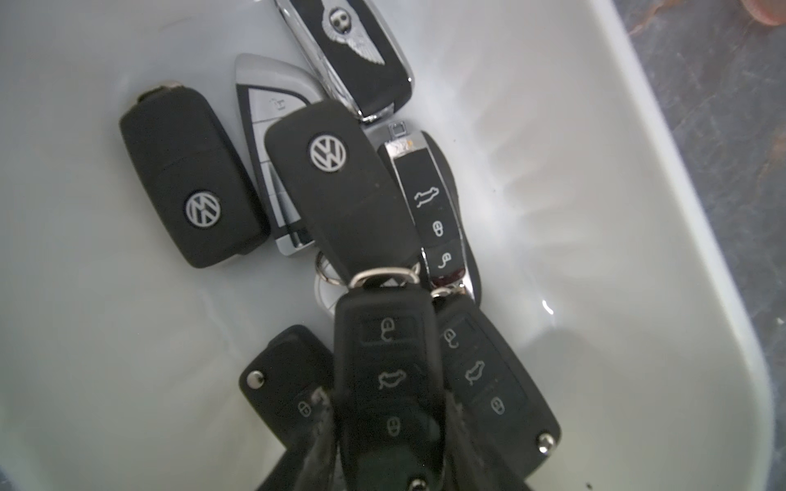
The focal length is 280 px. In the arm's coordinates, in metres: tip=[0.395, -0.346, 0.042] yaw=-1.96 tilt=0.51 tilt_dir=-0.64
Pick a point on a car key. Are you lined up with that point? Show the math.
Car key: pixel (387, 369)
Spot straight below the gripper: (390, 403)
Gap right in the image ≈ -0.002 m
Gap up in the image ≈ 0.016 m
Image right, in the arm's axes = (cos(yaw), sin(yaw)) = (cos(-1.96), sin(-1.96)) = (-0.379, -0.925)
Image up, in the arm's axes = (-sin(yaw), cos(yaw)) = (0.925, -0.379)
Move = gap right · image right + gap up · image up = -0.002 · (-0.379, -0.925) + 0.016 · (0.925, -0.379) = (0.016, -0.004) m
Goal = tip + move = (0.395, -0.346) + (0.016, -0.004) = (0.411, -0.350) m
Length of the move = √(0.016² + (-0.004)²) = 0.016 m
Lined up (within 0.02 m)? 0.016 < 0.02, so yes
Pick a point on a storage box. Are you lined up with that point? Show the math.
Storage box: pixel (638, 255)
Spot straight below the gripper: (390, 403)
Gap right in the image ≈ 0.086 m
Gap up in the image ≈ 0.048 m
Image right, in the arm's axes = (cos(yaw), sin(yaw)) = (cos(-1.96), sin(-1.96)) = (-0.379, -0.925)
Image up, in the arm's axes = (-sin(yaw), cos(yaw)) = (0.925, -0.379)
Move = gap right · image right + gap up · image up = 0.086 · (-0.379, -0.925) + 0.048 · (0.925, -0.379) = (0.012, -0.098) m
Goal = tip + move = (0.395, -0.346) + (0.012, -0.098) = (0.407, -0.444) m
Length of the move = √(0.012² + (-0.098)²) = 0.099 m
Lined up (within 0.02 m)? 0.099 ≥ 0.02, so no
